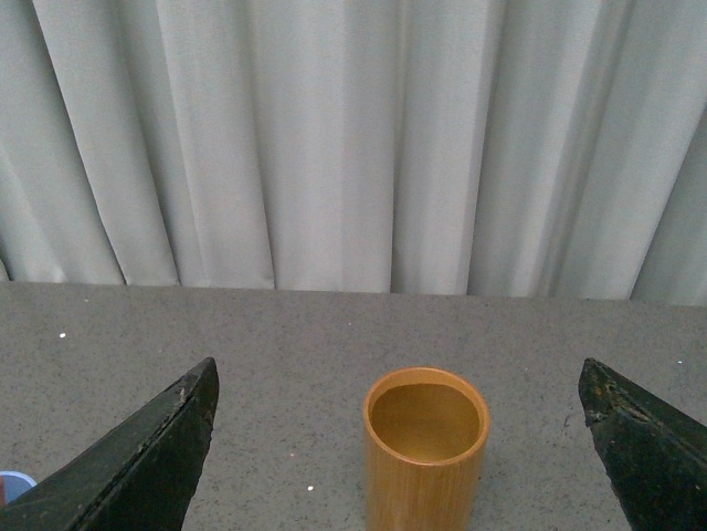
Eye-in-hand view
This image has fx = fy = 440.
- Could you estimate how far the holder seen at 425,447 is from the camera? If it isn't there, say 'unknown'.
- Approximately 351 mm.
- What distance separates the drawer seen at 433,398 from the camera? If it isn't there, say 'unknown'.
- unknown
